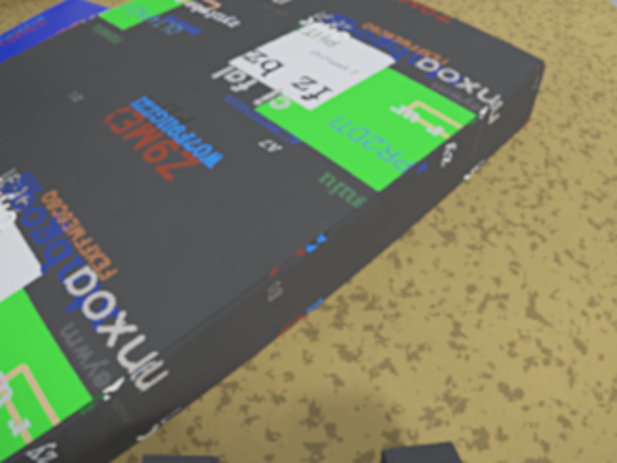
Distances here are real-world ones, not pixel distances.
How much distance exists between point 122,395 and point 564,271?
11.6 centimetres

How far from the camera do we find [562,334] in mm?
121

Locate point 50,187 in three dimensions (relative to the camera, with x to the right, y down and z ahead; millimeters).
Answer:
(-62, -11, 116)

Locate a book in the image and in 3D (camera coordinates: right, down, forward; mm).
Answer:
(153,212), at (-34, -4, 111)

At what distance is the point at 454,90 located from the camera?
5.63 inches

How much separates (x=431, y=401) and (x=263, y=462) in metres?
0.04

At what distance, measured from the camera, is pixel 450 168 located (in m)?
0.14

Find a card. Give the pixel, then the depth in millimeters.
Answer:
[23,37], 222 millimeters

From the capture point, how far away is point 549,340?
12.0 centimetres

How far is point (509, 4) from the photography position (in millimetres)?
242

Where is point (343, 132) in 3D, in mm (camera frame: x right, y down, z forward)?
(9, -25, 130)

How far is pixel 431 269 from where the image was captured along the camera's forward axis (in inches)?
5.27

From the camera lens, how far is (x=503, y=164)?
161 millimetres

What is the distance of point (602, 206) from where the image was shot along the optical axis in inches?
5.90
